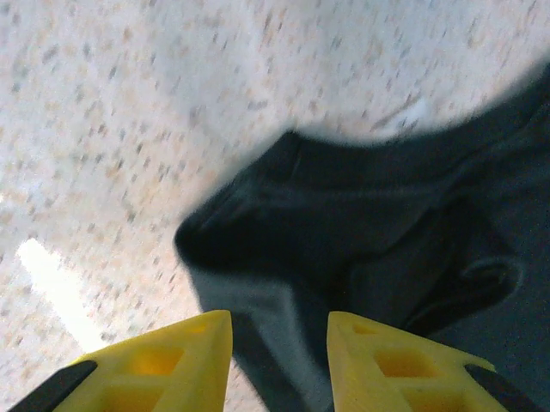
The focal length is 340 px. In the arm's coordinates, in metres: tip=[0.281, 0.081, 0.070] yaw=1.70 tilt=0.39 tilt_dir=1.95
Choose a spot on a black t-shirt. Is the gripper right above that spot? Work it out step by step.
Black t-shirt: pixel (361, 249)
Going straight down, the gripper lands at: (231, 240)
Error right in the image ≈ 0.065 m
Error up in the image ≈ -0.015 m
Image right, in the arm's axes = (cos(yaw), sin(yaw)) = (cos(1.70), sin(1.70)) = (-0.129, 0.992)
Image up, in the arm's axes = (-sin(yaw), cos(yaw)) = (-0.992, -0.129)
Move = error right · image right + error up · image up = 0.065 · (-0.129, 0.992) + (-0.015) · (-0.992, -0.129) = (0.006, 0.066) m
Goal = tip + move = (0.281, 0.081) + (0.006, 0.066) = (0.287, 0.147) m
Length of the move = √(0.006² + 0.066²) = 0.066 m
Lined up (within 0.02 m)? 0.066 ≥ 0.02, so no
